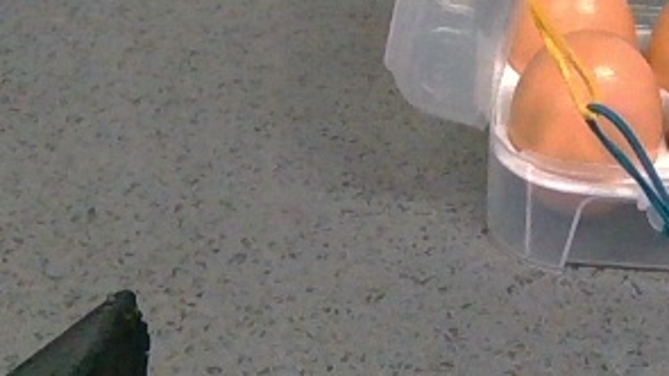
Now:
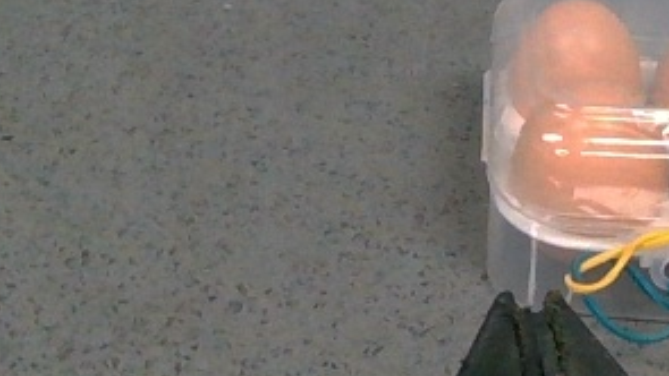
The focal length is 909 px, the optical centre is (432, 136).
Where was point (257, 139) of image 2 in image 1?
[260, 108]
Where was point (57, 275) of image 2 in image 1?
[64, 230]
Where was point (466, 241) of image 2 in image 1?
[466, 199]
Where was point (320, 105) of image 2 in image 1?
[322, 77]
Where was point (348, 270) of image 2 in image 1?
[350, 225]
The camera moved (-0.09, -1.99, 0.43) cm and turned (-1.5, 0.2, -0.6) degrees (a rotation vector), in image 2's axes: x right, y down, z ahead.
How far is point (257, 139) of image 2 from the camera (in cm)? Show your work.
Same point in image 1: (260, 108)
Lens distortion: small
Corrected for the turn = (260, 108) rotated by (1.5, -0.2, 0.6) degrees = (257, 82)
Disparity in y = 82 - 139 = -57 px
Pixels from centre = 82 - 136 = -54 px
Depth = (focal length × move down - pixels from centre × move ahead) / disparity = (909 × (-1.99) - (-54) × 0.43) / (-57) = (-1808.91 - (-23.22)) / (-57) = -1785.69 / (-57) = 31.3 cm
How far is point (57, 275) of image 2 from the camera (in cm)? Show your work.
Same point in image 1: (64, 230)
Lens distortion: small
Corrected for the turn = (64, 230) rotated by (1.5, -0.2, 0.6) degrees = (60, 202)
Disparity in y = 202 - 275 = -73 px
Pixels from centre = 202 - 136 = 66 px
Depth = (focal length × move down - pixels from centre × move ahead) / disparity = (909 × (-1.99) - 66 × 0.43) / (-73) = (-1808.91 - 28.38) / (-73) = -1837.29 / (-73) = 25.2 cm
